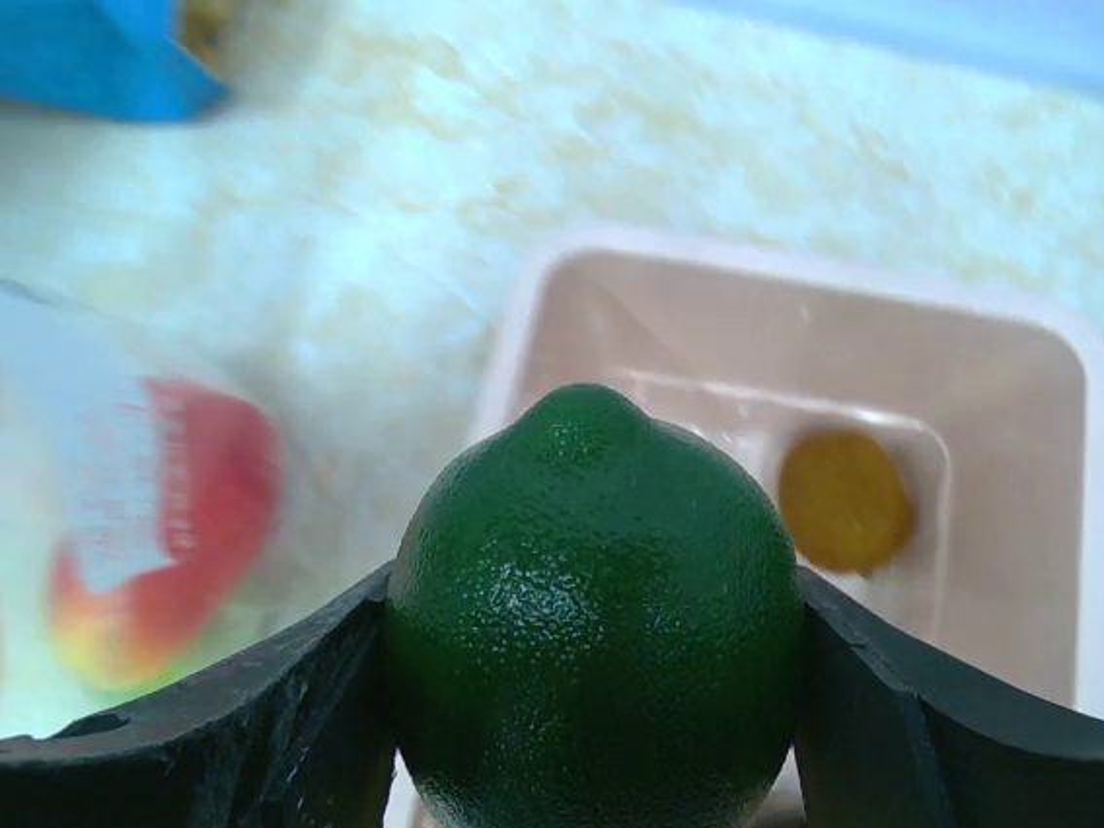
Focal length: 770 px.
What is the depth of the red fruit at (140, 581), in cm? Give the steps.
True span ≈ 12.0 cm
Edges: (87, 680), (240, 400)
Span in pixels = √((240 − 87)² + (680 − 400)²) = 319 px
Depth = focal length × true span / span in pixels = 770 × 12.0 / 319 = 29.0 cm
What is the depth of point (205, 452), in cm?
28.6
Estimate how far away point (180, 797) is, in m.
0.063
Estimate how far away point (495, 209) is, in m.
0.442
